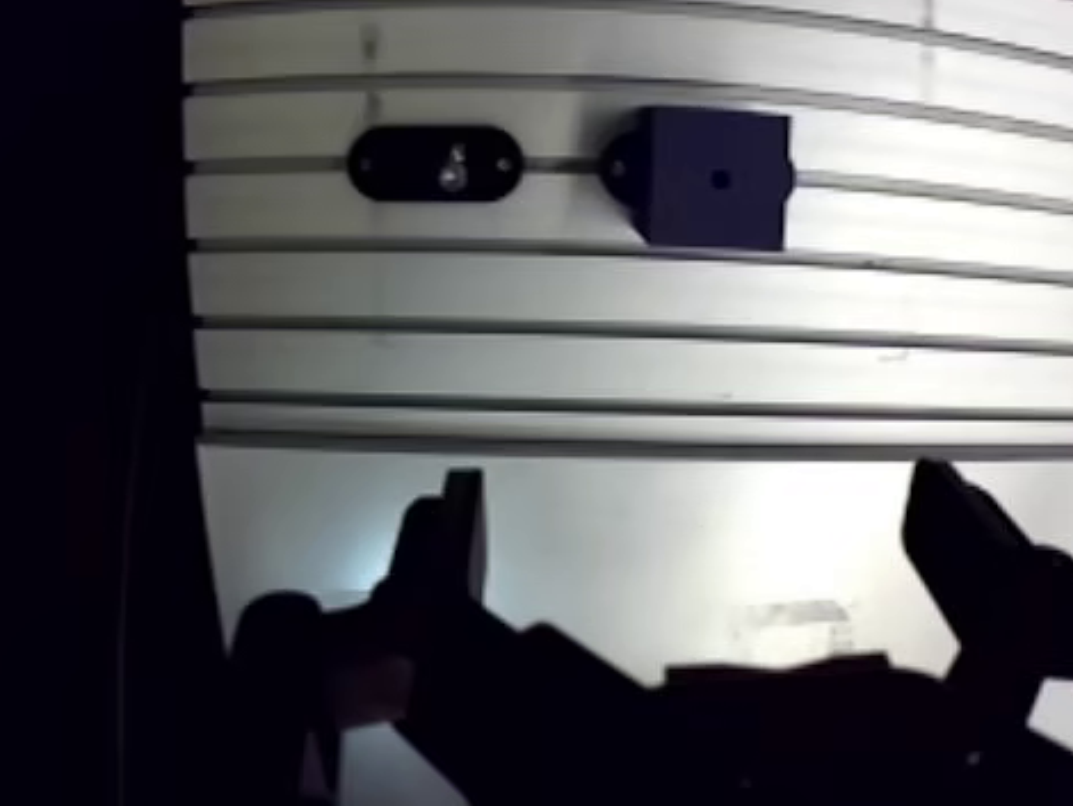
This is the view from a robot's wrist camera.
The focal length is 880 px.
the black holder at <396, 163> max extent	107 mm.
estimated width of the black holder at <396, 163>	45 mm.
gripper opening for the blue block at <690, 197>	74 mm.
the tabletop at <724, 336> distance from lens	547 mm.
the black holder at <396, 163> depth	498 mm.
